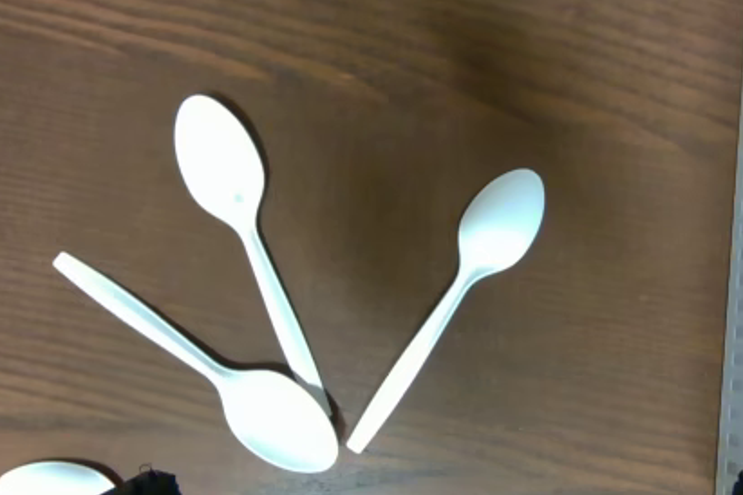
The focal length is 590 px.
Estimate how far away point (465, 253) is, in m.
0.30
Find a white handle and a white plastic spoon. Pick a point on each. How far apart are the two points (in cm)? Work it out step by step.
White handle: at (103, 289), depth ≈ 28.5 cm
White plastic spoon: at (501, 223), depth ≈ 30.3 cm
Gap across the image ≈ 19.9 cm
Depth gap = 30.3 - 28.5 = 1.8 cm
Distance = sqrt(gap across the image^2 + depth gap^2) = sqrt(19.9^2 + 1.8^2) = 20.0 cm
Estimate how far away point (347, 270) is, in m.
0.30
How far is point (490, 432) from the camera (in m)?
0.30
